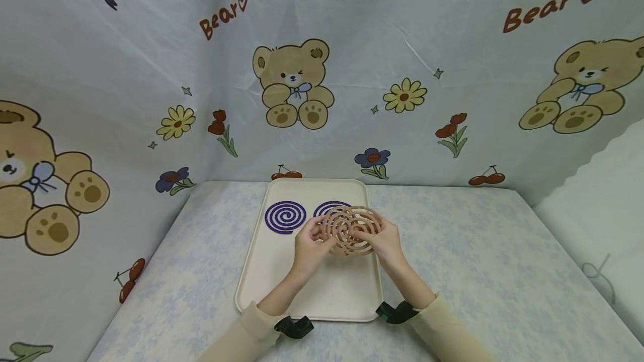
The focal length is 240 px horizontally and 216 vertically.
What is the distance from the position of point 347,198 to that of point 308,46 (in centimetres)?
44.4

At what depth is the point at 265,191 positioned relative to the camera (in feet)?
2.428

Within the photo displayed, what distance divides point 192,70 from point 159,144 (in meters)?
0.178

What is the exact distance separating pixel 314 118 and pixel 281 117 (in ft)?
0.275

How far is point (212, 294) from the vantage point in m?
0.508

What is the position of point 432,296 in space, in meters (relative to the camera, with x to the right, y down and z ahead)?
(0.187, 0.212, 0.391)

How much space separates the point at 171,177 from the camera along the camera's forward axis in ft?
2.005

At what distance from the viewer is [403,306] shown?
415 millimetres

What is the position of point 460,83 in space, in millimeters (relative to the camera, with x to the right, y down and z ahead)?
(300, -228, 501)

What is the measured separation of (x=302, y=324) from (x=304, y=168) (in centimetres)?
45.1

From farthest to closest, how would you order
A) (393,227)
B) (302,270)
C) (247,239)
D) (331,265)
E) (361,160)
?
(361,160)
(247,239)
(331,265)
(393,227)
(302,270)

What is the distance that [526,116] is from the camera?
1.860ft

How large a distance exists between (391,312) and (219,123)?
627 mm

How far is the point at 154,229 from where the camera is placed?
586mm

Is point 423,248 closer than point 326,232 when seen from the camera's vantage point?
No

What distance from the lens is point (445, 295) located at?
0.497 meters

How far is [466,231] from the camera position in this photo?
2.017 feet

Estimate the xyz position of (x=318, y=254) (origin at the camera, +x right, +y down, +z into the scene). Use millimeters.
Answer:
(-1, 147, 426)

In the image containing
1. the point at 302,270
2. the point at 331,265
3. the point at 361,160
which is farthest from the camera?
the point at 361,160

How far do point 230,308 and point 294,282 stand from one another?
178 mm

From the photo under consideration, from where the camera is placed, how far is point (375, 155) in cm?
66.0

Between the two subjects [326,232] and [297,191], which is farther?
[297,191]
